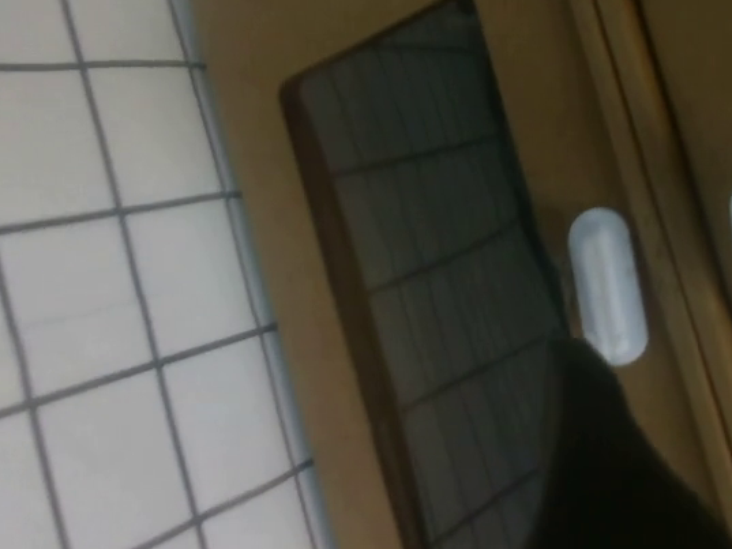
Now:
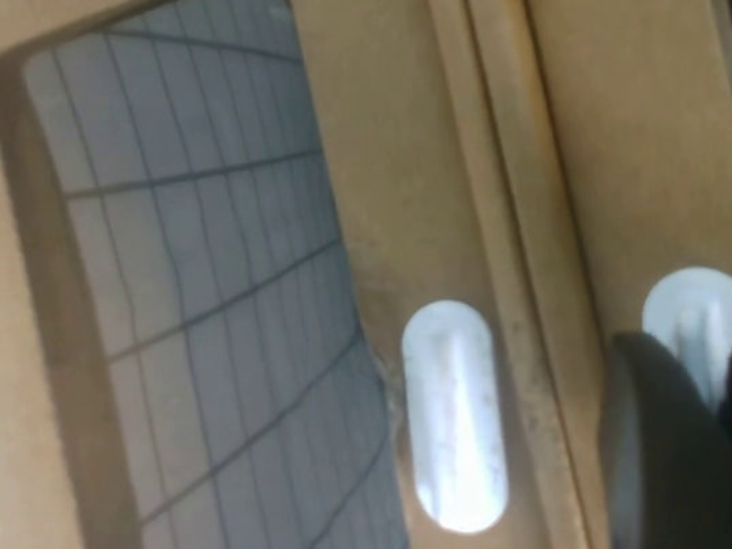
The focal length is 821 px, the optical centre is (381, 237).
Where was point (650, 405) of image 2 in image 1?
on the gripper
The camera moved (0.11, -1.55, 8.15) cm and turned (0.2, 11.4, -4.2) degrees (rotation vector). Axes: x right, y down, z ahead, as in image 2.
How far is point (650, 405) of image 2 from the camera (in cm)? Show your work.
Match in image 1: it moves with the camera, so can't triangulate
Depth by eye ≈ 9.3 cm
